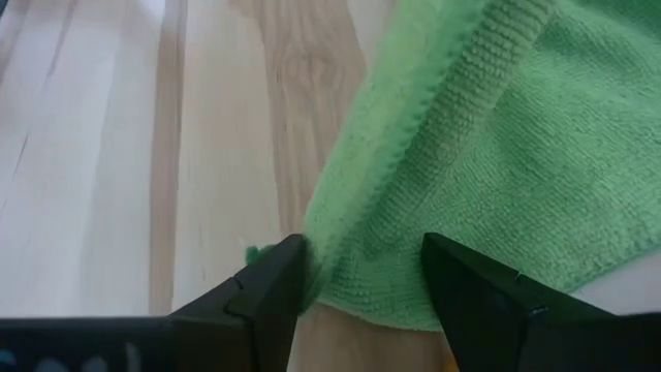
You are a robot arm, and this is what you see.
I need the offset from my fingertips to the green towel at (497, 153) along my own left/right, up/down and forward/back axes.
Right: 4.9 cm / up: 2.6 cm / forward: 2.1 cm.
